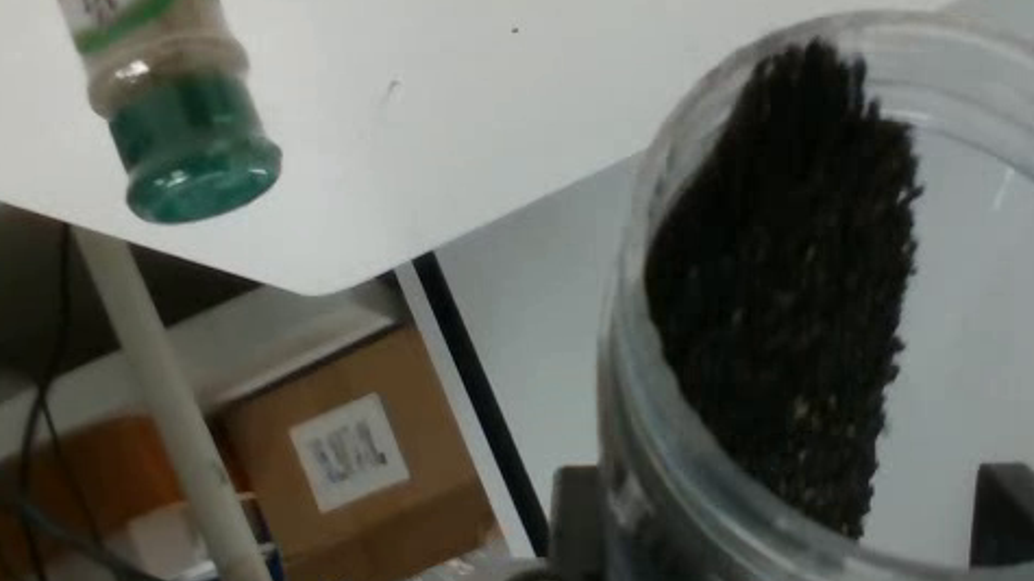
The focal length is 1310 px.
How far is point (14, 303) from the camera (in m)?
1.413
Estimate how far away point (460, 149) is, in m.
0.673
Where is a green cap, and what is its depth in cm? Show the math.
Location: (197, 153)
Opposite edges: (126, 170), (261, 125)
Span in pixels = √((261 - 126)² + (170 - 125)²) = 142 px
Physical span ≈ 3.2 cm
Distance = focal length · physical span / span in pixels = 1310 · 3.2 / 142 = 29.5 cm
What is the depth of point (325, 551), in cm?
134.5
